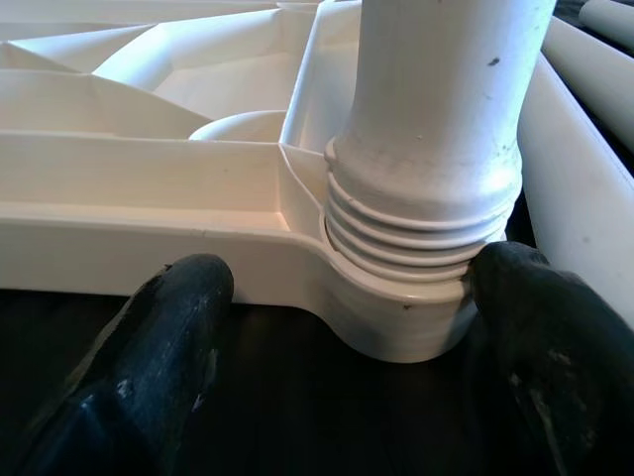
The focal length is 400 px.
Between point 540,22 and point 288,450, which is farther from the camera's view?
point 288,450

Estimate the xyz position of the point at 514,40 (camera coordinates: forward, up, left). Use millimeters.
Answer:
(66, 32, -32)

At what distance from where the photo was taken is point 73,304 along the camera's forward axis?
0.415 ft

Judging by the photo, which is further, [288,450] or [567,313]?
[288,450]

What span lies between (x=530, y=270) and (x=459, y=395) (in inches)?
1.87

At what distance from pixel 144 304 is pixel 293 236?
0.141 ft

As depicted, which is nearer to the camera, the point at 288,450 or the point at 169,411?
the point at 169,411

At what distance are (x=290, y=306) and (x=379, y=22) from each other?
0.277 ft

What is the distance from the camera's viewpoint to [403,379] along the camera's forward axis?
0.364 feet

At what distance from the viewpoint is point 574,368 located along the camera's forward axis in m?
0.061

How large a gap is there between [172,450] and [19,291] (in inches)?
3.85

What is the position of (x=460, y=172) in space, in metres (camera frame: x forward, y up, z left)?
(0.080, 0.012, -0.028)

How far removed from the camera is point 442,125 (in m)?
0.075

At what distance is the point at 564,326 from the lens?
6.5 cm

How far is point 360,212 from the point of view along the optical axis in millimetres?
88

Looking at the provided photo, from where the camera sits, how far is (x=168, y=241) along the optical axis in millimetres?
107

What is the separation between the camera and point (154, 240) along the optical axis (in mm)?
107

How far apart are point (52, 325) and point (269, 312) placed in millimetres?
67

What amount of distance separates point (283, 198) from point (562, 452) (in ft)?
0.307

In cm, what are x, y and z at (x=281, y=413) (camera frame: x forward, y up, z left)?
(10.5, -4.8, 1.0)

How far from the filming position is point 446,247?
8.7cm
